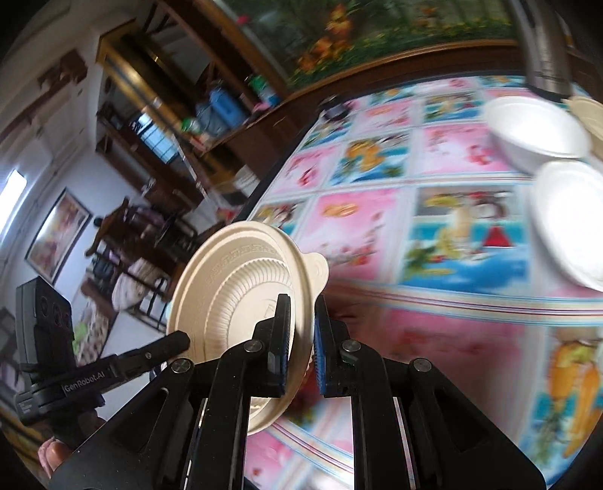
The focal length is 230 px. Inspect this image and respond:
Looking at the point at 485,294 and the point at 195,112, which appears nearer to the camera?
the point at 485,294

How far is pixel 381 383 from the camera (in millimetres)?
60

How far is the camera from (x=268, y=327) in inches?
3.91

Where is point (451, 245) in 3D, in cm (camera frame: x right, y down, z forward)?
(14.0, -0.1, 18.2)

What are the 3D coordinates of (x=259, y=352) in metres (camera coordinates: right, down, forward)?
(-0.015, 0.039, 0.079)

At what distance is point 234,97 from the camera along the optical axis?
4.633 ft

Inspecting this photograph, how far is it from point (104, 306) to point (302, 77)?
4087 millimetres

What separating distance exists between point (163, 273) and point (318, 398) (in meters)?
1.229

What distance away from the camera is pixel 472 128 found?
9.48 inches

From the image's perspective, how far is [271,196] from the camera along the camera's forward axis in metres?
0.439

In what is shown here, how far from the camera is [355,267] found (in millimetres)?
234

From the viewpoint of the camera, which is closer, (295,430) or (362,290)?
(295,430)

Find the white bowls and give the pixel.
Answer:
(534, 127)

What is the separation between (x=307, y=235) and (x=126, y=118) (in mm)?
3716

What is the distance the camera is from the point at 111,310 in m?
2.795

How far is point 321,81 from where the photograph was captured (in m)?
1.103

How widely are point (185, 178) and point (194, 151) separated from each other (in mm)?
1122

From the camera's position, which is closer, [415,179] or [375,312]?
[375,312]
